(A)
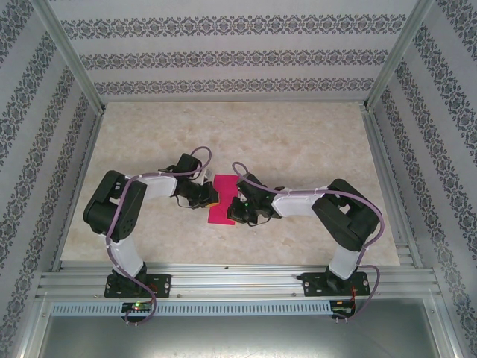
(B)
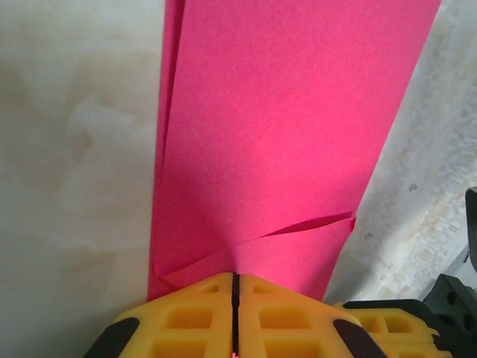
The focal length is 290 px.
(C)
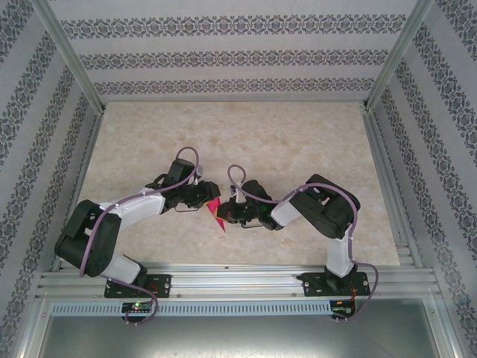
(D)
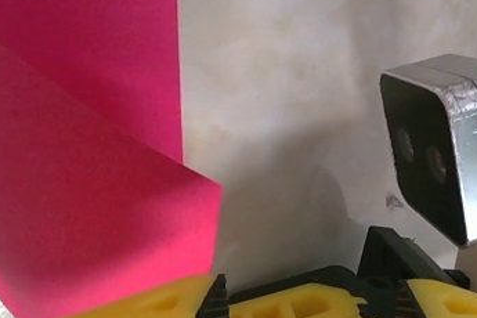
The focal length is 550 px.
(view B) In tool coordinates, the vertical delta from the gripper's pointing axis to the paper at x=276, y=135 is 4.7 cm up.
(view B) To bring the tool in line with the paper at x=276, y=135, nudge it right.
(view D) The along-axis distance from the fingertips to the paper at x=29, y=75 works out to 2.2 cm.
